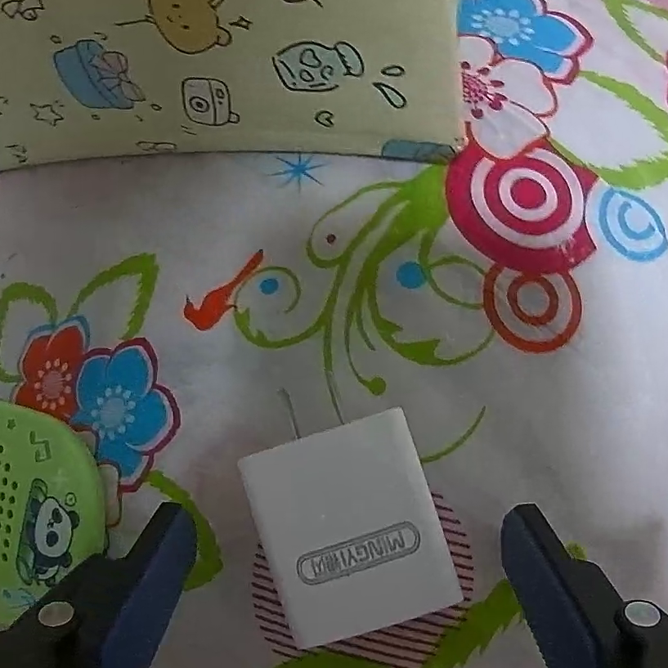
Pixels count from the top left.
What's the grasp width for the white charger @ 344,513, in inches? 1.5in
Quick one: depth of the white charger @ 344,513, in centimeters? 10.6cm
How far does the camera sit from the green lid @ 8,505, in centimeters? 13.0cm
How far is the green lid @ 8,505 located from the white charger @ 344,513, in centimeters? 11.0cm
